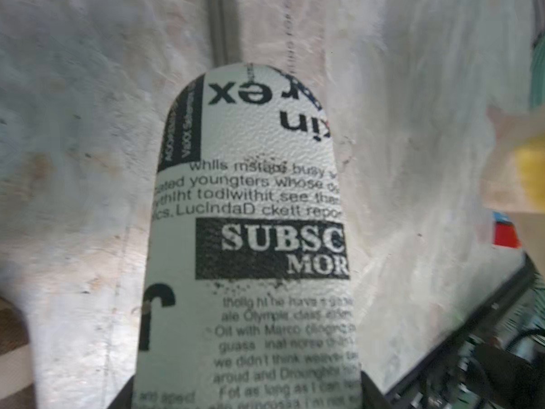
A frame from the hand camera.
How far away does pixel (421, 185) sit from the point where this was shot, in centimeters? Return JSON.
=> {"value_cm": 34.9}
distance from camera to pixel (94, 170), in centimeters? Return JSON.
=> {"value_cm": 16.1}
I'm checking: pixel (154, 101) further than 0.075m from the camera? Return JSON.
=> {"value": true}
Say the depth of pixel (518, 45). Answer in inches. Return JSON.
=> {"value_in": 19.0}
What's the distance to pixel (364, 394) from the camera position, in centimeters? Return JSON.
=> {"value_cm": 8.4}
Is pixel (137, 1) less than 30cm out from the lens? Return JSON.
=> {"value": true}
